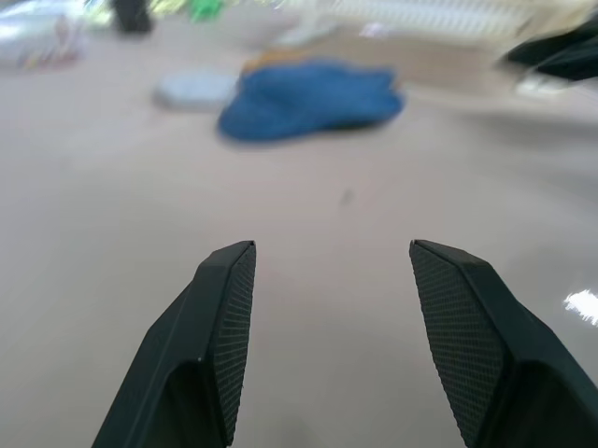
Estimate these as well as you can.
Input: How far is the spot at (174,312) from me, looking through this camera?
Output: Maybe 69 mm.
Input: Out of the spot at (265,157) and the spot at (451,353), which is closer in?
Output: The spot at (451,353) is nearer.
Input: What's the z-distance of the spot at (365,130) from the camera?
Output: Looks like 329 mm.
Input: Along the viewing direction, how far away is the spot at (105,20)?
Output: It's 576 mm away.
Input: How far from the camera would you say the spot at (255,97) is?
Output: I'd estimate 340 mm.
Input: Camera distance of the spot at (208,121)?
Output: About 336 mm from the camera.
